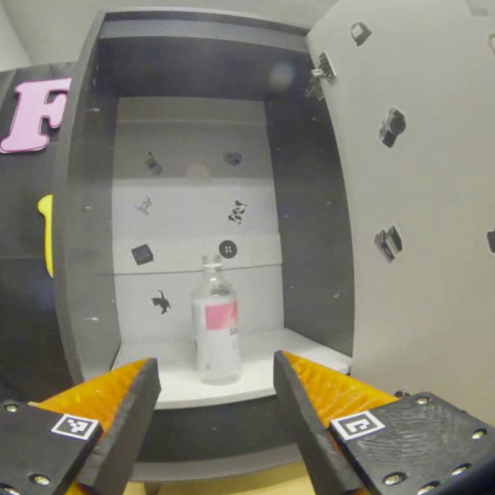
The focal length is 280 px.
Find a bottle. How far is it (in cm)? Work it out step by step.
Location: (215, 298)
Endpoints: (194, 321), (238, 317)
Size in the image = sqrt((238 - 194)^2 + (321 - 317)^2) = 44 px
Actual size: about 5.8 cm
Distance = focal length * actual size / size in the image = 280 * 5.8 / 44 = 36.9 cm
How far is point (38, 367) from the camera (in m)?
0.624
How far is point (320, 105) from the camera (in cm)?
43.3
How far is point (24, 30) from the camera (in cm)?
155.9
